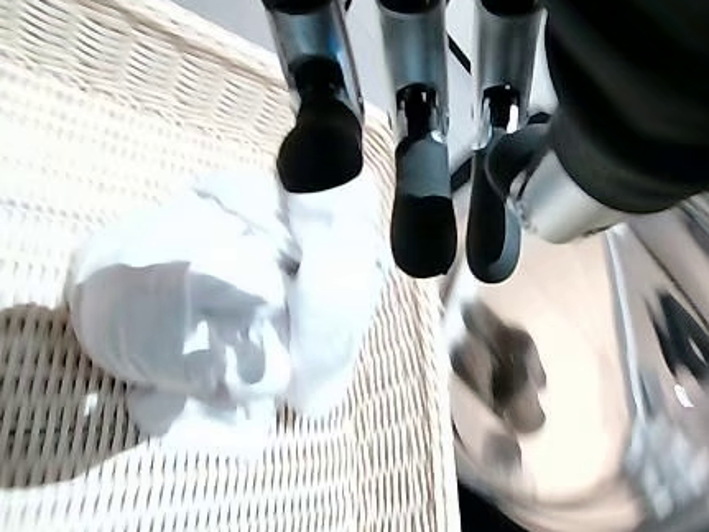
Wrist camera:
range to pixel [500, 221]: 12.9 cm
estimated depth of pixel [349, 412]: 36.0 cm
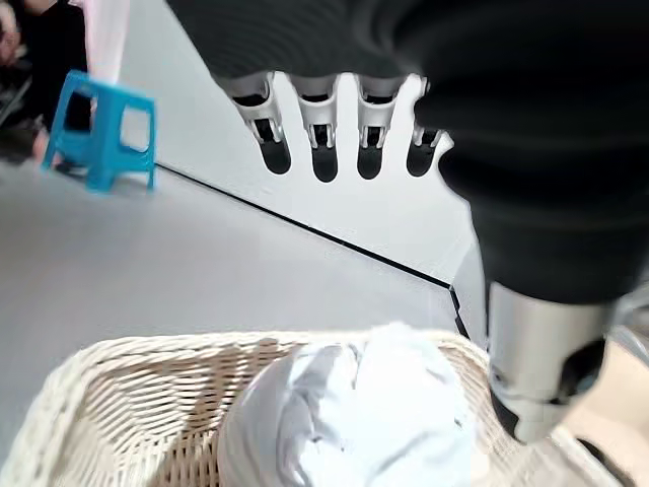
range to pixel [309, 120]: 15.7 cm
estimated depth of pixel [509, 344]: 8.1 cm
